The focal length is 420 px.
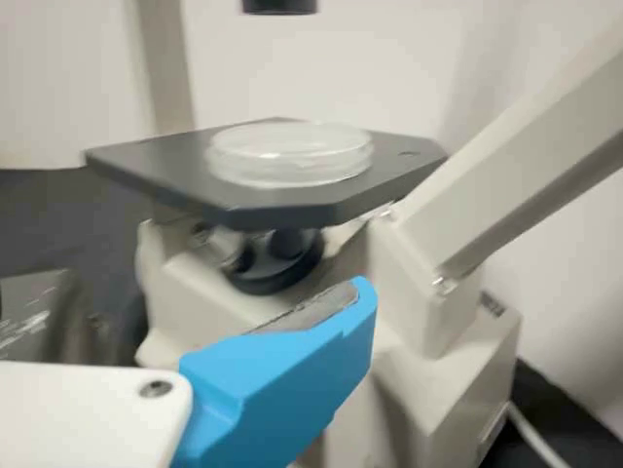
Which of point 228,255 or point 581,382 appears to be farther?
point 581,382

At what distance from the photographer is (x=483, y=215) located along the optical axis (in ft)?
0.59

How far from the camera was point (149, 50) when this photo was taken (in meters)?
0.33

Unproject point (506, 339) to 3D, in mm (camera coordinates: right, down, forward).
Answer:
(110, 60, 241)

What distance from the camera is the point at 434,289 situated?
0.658ft

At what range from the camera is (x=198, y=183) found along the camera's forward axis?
218 millimetres

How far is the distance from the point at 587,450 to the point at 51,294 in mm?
349

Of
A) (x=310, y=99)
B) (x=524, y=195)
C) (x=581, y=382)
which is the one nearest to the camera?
(x=524, y=195)

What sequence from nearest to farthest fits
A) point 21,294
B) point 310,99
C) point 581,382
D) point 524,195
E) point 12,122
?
point 524,195 → point 21,294 → point 581,382 → point 310,99 → point 12,122

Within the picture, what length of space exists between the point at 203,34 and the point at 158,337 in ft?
1.63

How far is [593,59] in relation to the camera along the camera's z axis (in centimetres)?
14.5

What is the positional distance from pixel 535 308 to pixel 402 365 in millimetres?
247

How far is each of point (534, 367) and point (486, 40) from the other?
0.31 metres

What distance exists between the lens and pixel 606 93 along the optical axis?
143 millimetres

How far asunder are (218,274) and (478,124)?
1.020 ft

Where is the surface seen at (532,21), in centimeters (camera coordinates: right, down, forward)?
(20.1, -19.2, 39.0)

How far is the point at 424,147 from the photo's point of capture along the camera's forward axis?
0.29 m

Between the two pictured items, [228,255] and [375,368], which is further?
[228,255]

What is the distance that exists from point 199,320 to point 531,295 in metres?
0.30

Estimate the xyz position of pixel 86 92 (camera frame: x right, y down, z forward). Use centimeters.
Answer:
(-48.4, -30.2, 91.8)

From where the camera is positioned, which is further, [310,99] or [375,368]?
[310,99]

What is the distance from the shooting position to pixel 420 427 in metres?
0.19

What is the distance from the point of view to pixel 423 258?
20.3 centimetres
